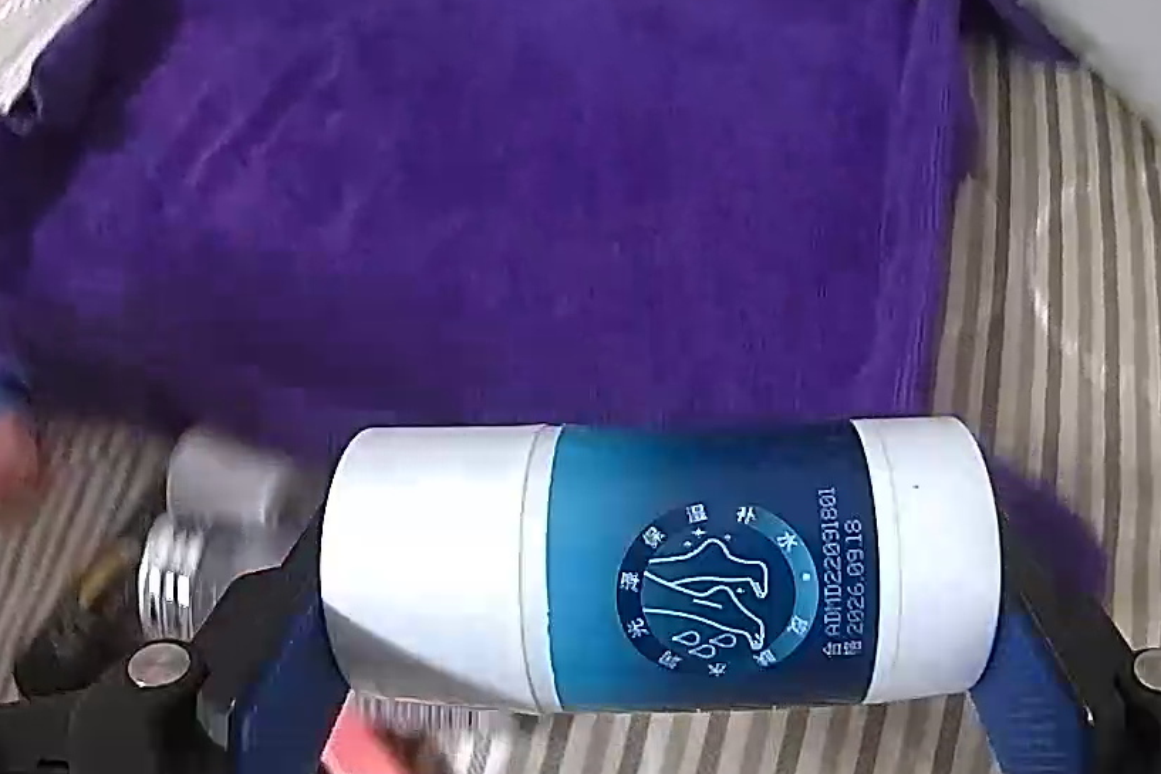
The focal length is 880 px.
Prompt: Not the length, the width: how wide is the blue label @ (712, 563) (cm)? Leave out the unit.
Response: 3.4

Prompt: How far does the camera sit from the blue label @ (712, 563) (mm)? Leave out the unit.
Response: 84

